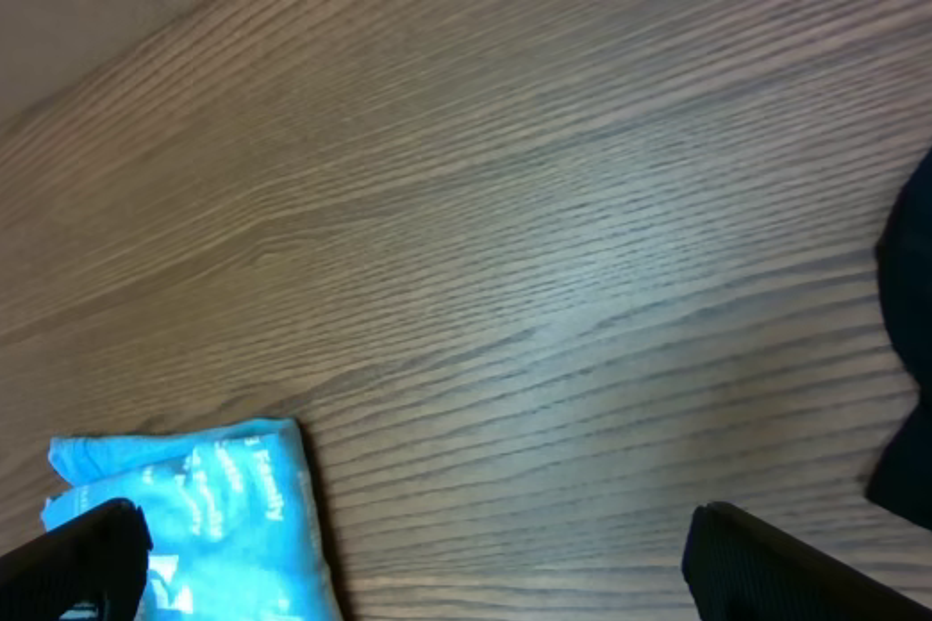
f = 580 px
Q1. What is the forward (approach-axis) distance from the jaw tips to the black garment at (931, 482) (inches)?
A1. 4.4

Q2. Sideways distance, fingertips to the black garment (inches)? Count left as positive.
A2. -8.1

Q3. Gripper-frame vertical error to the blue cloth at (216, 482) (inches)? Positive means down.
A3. 6.1

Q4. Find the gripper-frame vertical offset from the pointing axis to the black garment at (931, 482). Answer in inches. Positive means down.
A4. 3.3

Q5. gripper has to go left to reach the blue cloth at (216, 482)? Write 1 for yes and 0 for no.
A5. 1

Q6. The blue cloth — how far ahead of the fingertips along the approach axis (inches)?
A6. 7.6

